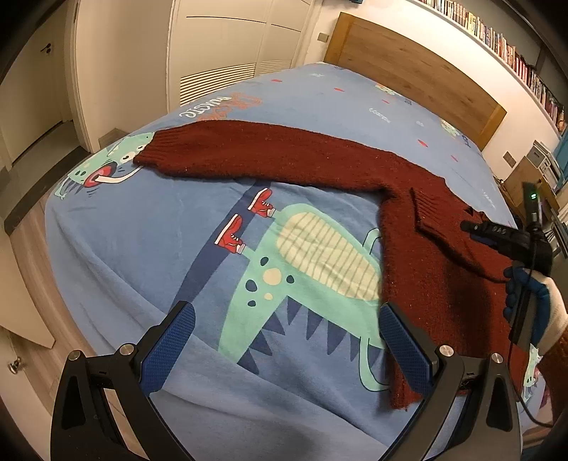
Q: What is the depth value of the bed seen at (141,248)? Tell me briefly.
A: Close to 20.3 centimetres.
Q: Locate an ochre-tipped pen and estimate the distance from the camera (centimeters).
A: The camera can't see the ochre-tipped pen from here.
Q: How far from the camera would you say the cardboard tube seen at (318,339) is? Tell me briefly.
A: There isn't a cardboard tube in this view.
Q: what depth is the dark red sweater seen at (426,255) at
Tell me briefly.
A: Maybe 25.8 centimetres.
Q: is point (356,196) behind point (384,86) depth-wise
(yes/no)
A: No
